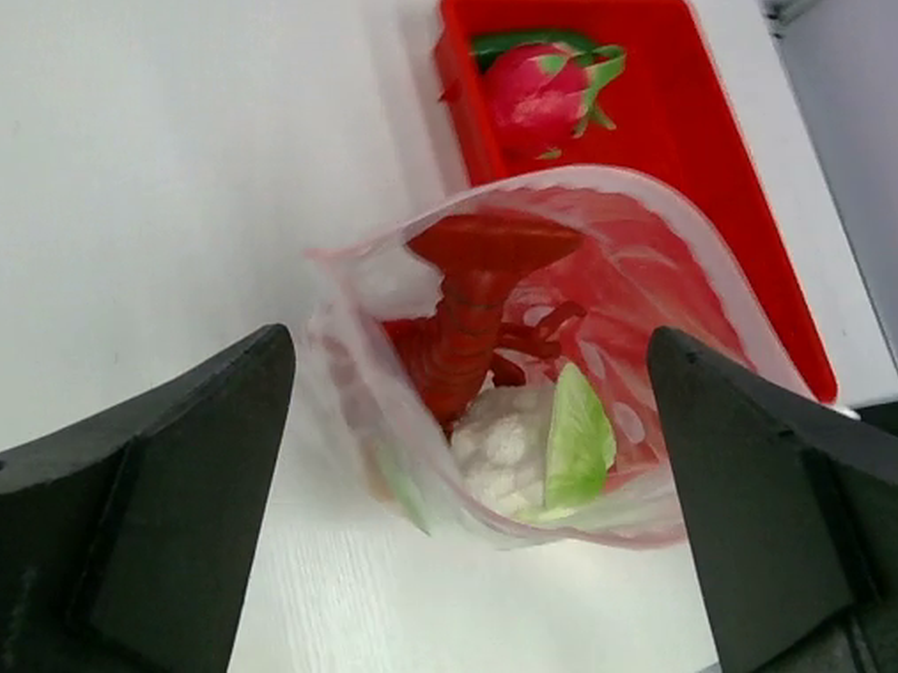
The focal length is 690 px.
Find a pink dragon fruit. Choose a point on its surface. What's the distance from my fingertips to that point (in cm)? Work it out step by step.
Where the fingertips would meet: at (475, 344), depth: about 14.9 cm
Pink dragon fruit: at (539, 87), depth: about 57.8 cm
Forward = object depth - fingertip depth = 57.8 - 14.9 = 42.9 cm
Right of the fingertips: about 4.8 cm
Down from the fingertips: about -15.9 cm
Distance = sqrt(forward^2 + right^2 + down^2) = sqrt(42.9^2 + 4.8^2 + (-15.9)^2) = 46.0 cm
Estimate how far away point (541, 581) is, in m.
0.54
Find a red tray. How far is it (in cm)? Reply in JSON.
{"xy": [677, 133], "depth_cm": 74.4}
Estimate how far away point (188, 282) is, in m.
0.50
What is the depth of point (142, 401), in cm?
10.0
